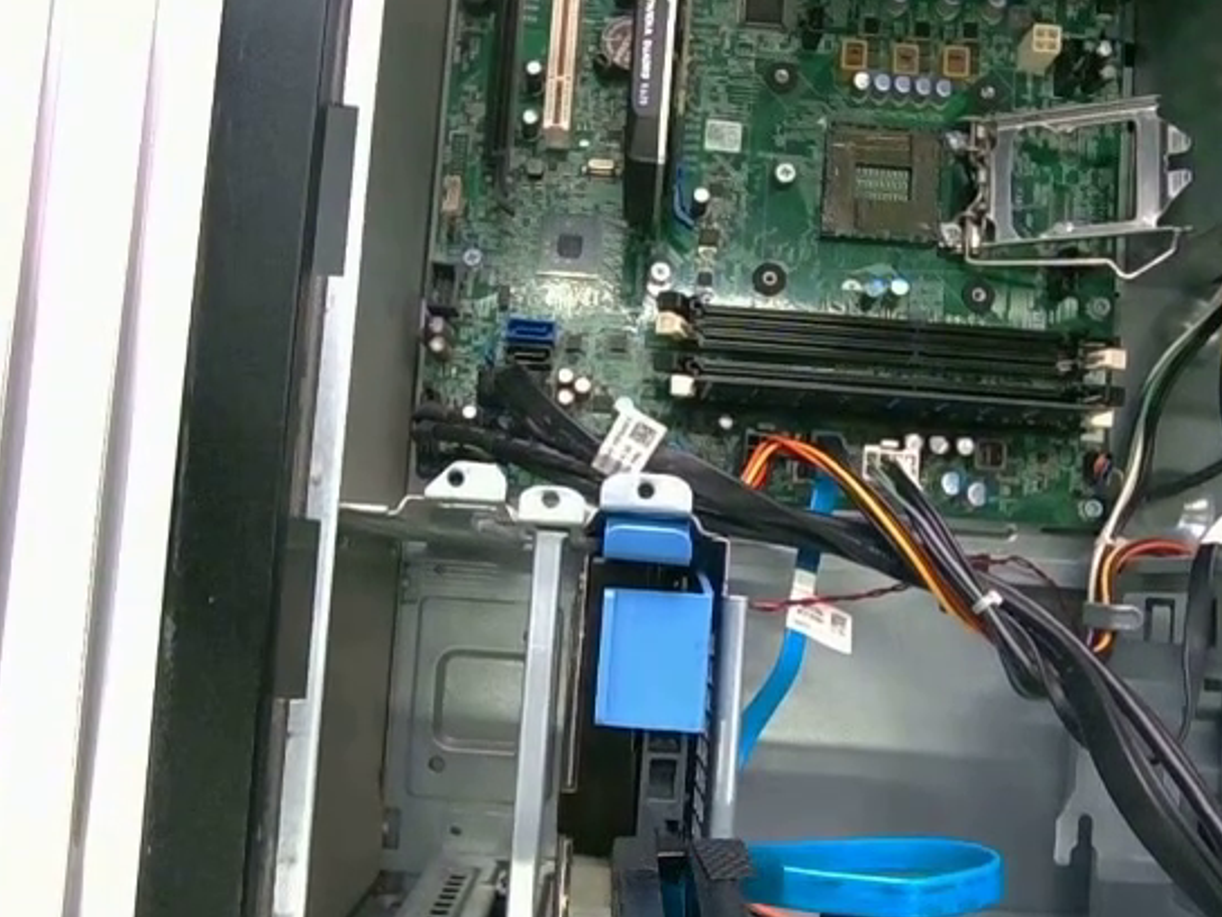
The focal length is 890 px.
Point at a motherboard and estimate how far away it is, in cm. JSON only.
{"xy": [708, 187], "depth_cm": 31.8}
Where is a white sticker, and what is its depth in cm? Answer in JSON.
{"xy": [634, 434], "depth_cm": 24.0}
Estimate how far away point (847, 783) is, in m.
0.33
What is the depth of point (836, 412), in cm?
30.6
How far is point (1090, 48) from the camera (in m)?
0.32
